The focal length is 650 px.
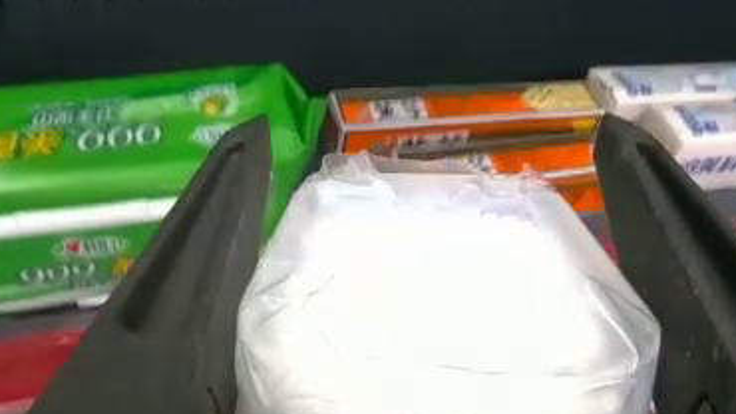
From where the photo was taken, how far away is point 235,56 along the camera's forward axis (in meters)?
0.534

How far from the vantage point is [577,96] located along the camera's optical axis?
0.449 m

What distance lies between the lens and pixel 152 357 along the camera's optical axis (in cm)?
8.0

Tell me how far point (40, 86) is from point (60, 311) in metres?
0.111

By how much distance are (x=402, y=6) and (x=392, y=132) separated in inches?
9.32

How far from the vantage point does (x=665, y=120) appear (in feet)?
1.400

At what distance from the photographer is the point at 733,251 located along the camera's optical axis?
0.091 m

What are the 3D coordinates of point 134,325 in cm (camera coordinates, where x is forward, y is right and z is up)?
(8.5, -3.0, -1.5)

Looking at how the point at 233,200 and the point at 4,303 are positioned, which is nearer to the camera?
the point at 233,200

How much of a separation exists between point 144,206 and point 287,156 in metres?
0.065

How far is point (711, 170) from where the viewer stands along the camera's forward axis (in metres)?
0.438

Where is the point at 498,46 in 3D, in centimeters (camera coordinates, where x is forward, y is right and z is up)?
(58.9, 11.8, 14.5)

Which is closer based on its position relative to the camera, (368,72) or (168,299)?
(168,299)

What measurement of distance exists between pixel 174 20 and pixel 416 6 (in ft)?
0.710

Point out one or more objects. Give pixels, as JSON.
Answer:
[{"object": "white plastic-wrapped pack", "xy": [440, 325]}]

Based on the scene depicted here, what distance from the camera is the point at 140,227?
0.957 feet

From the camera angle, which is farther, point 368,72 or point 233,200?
point 368,72

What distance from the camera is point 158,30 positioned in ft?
1.750
